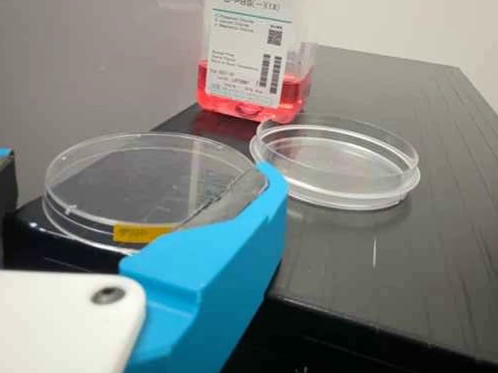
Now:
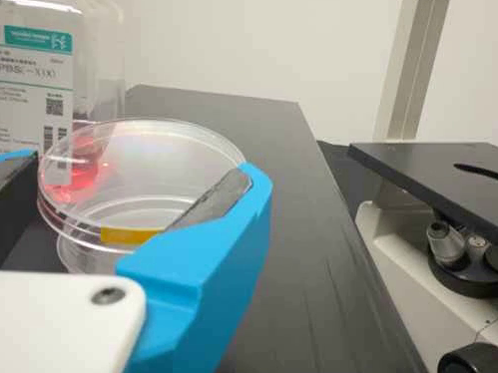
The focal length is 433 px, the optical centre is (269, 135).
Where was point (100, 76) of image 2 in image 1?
[311, 12]
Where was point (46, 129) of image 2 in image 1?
[265, 56]
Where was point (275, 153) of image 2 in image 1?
[446, 108]
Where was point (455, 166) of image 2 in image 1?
out of view
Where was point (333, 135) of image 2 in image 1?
hidden
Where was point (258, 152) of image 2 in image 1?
[429, 105]
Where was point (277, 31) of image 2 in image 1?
out of view
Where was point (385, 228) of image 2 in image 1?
out of view
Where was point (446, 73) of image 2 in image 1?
out of view
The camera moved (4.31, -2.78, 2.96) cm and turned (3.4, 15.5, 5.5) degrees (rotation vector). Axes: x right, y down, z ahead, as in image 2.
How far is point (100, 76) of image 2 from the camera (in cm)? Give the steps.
Match in image 1: (311, 12)
Lens distortion: small
Corrected for the turn = (311, 12) rotated by (-3.4, -15.5, -5.5) degrees = (183, 40)
Disparity in x = 183 - 100 = 83 px
Pixels from centre = 183 - 269 = -86 px
Depth = (focal length × move right - pixels from centre × move ahead) / disparity = (433 × 4.31 - (-86) × 2.96) / 83 = (1866.23 - (-254.56)) / 83 = 2120.79 / 83 = 25.6 cm
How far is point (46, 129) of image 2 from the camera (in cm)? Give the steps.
Match in image 1: (265, 56)
Lens distortion: small
Corrected for the turn = (265, 56) rotated by (-3.4, -15.5, -5.5) degrees = (139, 86)
Disparity in x = 139 - 46 = 93 px
Pixels from centre = 139 - 269 = -130 px
Depth = (focal length × move right - pixels from centre × move ahead) / disparity = (433 × 4.31 - (-130) × 2.96) / 93 = (1866.23 - (-384.8)) / 93 = 2251.03 / 93 = 24.2 cm
